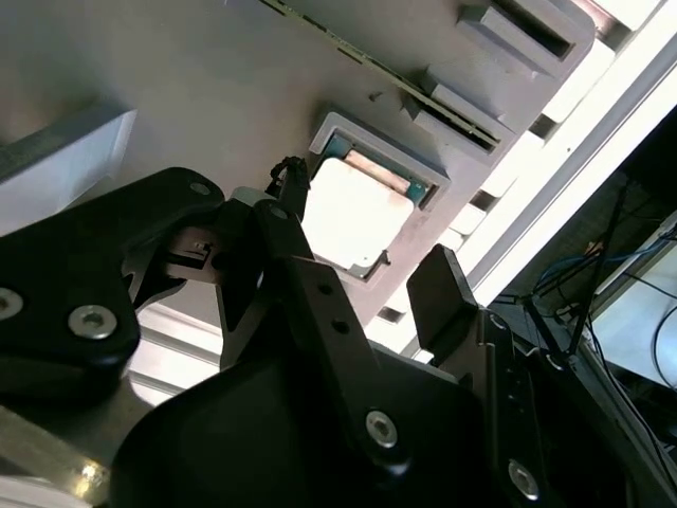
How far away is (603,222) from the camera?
3.756 ft

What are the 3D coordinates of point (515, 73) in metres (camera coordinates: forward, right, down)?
(0.158, 0.068, -0.067)

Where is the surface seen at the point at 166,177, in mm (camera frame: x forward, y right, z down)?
(106, -43, -19)

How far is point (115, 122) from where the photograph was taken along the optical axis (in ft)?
0.53

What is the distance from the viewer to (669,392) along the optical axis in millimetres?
1471

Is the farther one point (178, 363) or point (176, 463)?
point (178, 363)

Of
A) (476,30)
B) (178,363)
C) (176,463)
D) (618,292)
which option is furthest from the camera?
(618,292)

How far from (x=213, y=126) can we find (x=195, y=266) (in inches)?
3.42

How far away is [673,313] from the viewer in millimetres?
1151

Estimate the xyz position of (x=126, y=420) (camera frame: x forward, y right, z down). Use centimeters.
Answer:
(6.4, -3.2, 2.6)

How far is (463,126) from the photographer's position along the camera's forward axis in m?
0.14

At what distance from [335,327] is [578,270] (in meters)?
1.16

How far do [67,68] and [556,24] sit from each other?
176 mm

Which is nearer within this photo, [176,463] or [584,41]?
[176,463]

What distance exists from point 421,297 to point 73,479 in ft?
0.37

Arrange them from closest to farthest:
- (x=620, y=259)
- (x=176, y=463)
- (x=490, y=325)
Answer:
(x=176, y=463) → (x=490, y=325) → (x=620, y=259)

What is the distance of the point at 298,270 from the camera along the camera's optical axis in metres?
0.09

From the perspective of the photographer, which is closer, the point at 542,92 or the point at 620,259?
the point at 542,92

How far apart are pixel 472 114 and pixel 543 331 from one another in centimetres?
103.3

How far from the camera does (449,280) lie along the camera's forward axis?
0.14m

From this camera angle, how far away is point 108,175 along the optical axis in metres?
0.18

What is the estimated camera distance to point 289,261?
0.10m

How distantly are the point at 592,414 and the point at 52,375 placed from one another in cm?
11.1
